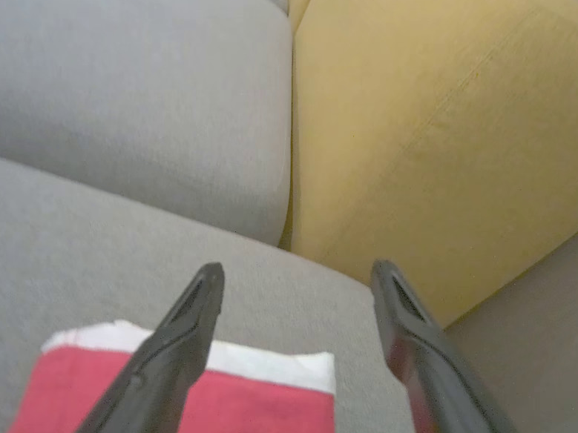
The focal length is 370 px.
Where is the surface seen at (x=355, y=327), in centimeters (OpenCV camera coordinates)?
(6.6, 10.9, 35.2)

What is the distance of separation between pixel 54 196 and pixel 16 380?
0.17 m

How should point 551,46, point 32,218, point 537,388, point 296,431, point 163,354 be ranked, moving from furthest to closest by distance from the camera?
point 537,388
point 551,46
point 32,218
point 296,431
point 163,354

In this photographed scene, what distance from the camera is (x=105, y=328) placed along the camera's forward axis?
22.7 centimetres

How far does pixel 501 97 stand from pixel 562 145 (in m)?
0.09

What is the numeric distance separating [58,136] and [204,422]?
0.37 m

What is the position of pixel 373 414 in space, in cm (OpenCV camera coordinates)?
(6.8, 16.0, 28.2)

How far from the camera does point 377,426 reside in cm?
27.5

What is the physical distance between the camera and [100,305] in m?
0.25

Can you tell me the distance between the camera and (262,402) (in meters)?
0.20

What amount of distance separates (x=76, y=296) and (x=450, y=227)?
1.287 ft

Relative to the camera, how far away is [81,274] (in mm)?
263

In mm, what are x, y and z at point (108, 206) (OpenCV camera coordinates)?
(-161, -9, 329)

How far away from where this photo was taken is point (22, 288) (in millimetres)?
235

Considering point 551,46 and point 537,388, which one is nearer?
point 551,46

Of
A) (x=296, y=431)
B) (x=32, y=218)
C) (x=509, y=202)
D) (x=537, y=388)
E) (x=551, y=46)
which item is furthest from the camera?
(x=537, y=388)

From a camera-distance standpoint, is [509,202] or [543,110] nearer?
[543,110]

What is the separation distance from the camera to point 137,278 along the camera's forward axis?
28.3 centimetres

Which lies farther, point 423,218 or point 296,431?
point 423,218

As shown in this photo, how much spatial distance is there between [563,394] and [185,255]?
0.50 meters

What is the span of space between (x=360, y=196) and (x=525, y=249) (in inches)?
8.84

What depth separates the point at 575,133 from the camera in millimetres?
379

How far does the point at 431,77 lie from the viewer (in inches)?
15.80
